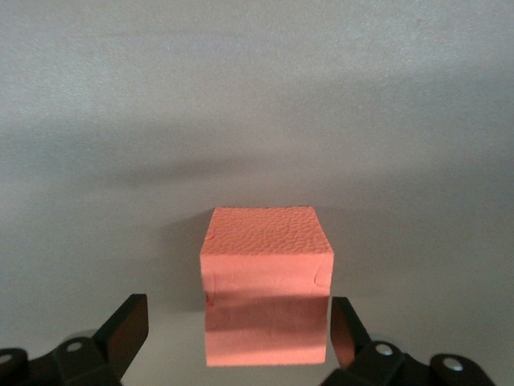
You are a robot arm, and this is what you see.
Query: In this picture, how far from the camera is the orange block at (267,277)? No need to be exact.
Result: 13 centimeters
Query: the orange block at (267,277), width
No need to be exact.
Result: 6 centimeters
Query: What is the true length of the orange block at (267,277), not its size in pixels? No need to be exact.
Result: 8 centimeters
